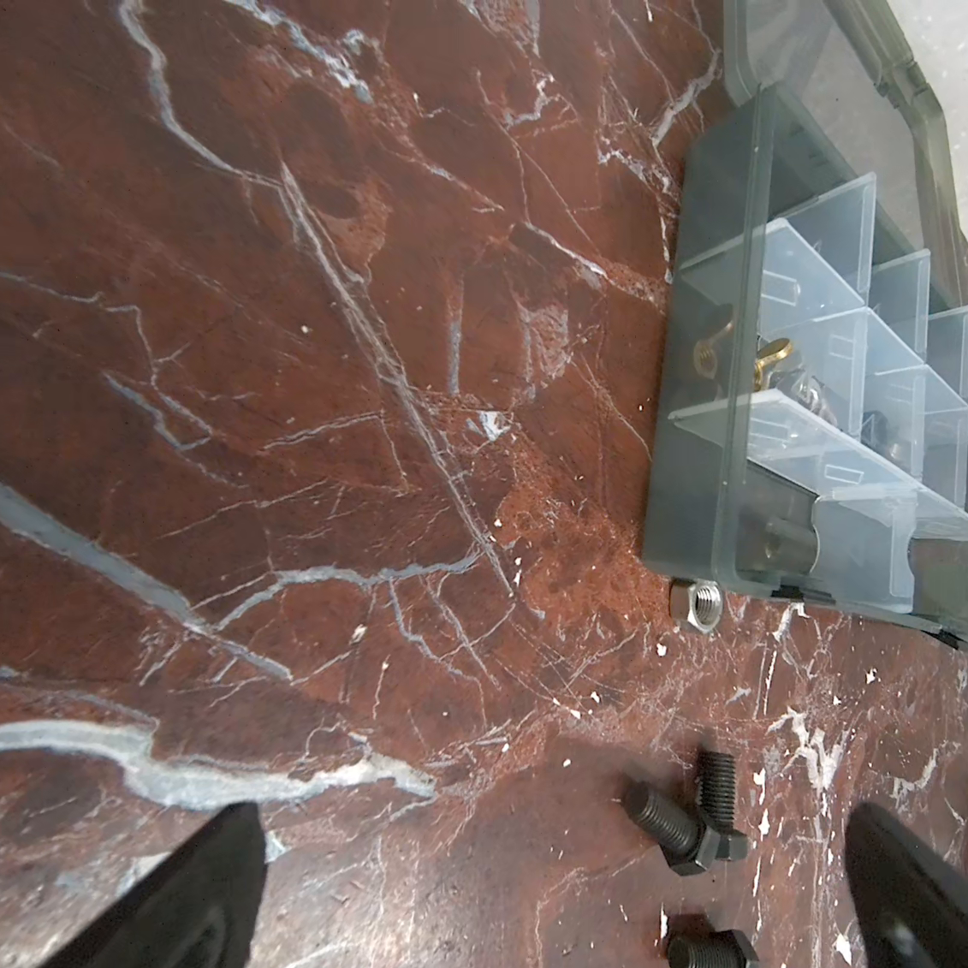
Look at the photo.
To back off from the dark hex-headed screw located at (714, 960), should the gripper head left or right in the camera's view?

Left.

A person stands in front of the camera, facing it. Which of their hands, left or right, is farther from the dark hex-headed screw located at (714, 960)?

Right.

